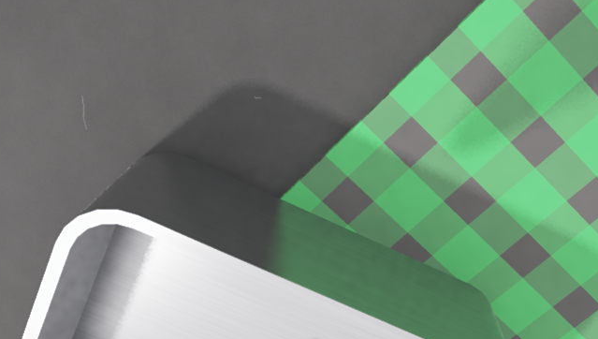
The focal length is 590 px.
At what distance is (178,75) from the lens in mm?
221

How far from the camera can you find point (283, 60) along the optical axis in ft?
0.708

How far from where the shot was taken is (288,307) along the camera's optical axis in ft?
0.798

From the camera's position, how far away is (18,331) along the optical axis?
0.265 metres

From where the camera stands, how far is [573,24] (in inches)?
7.88

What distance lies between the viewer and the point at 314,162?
8.96 inches

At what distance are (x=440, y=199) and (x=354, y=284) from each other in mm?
54

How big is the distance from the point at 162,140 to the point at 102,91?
0.092 feet

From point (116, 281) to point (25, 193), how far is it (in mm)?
50

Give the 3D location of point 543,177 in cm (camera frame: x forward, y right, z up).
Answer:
(21.9, 9.2, -0.3)

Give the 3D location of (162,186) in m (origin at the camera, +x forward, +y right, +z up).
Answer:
(0.199, -0.045, -0.006)

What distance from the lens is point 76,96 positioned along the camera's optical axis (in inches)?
8.94

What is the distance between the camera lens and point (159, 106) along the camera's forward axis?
22.6 centimetres

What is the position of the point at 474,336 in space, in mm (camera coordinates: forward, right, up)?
(198, 60, -57)

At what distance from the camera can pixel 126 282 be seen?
0.245m
